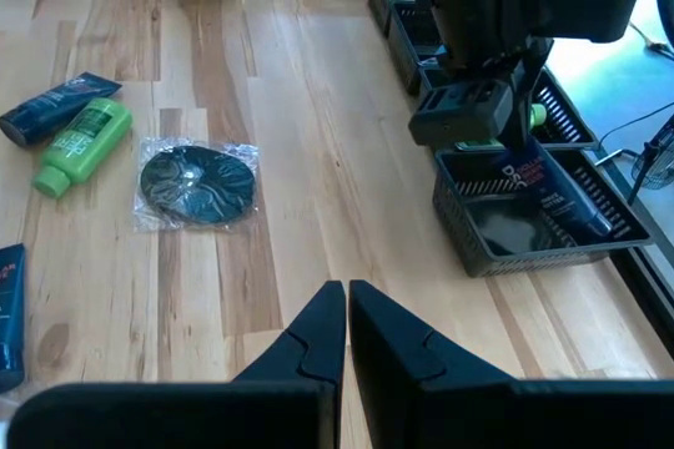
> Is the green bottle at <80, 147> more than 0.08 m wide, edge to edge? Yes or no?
No.
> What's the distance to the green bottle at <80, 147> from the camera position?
0.323 m.
